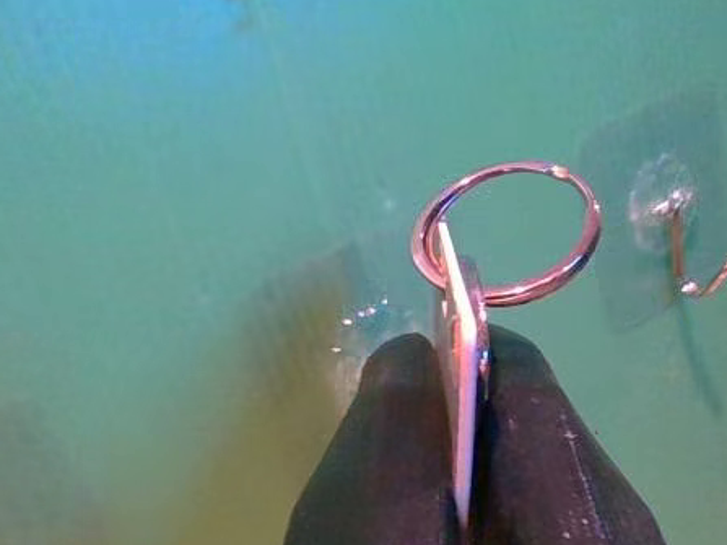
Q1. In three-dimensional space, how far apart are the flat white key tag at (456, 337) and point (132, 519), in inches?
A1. approx. 3.3 inches

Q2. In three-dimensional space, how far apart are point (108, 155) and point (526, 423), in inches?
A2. approx. 3.3 inches

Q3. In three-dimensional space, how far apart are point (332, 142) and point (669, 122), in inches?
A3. approx. 4.0 inches

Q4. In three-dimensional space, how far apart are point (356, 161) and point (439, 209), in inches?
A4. approx. 1.1 inches

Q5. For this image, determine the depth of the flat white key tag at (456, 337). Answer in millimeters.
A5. approx. 75 millimeters

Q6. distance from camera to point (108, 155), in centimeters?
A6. approx. 11.6 centimeters

